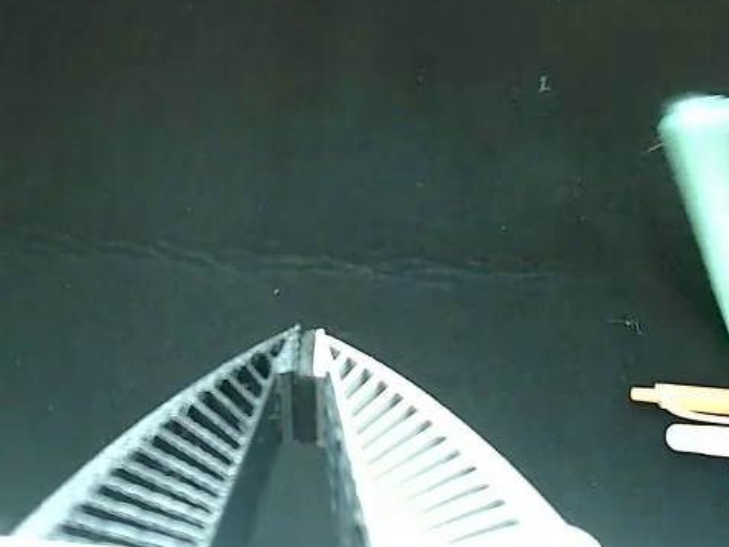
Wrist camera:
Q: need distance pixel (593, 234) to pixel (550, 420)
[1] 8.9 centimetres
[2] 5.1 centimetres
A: [1] 8.9 centimetres
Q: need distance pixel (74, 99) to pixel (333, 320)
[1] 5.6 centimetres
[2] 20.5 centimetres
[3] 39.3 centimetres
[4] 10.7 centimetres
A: [2] 20.5 centimetres
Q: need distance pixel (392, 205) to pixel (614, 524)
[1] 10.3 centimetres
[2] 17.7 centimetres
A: [2] 17.7 centimetres
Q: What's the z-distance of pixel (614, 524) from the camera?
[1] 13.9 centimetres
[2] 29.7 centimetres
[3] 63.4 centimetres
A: [2] 29.7 centimetres
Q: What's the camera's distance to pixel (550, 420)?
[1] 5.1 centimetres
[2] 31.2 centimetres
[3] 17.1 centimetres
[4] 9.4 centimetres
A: [2] 31.2 centimetres
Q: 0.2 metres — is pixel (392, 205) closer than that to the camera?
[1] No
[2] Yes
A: [1] No
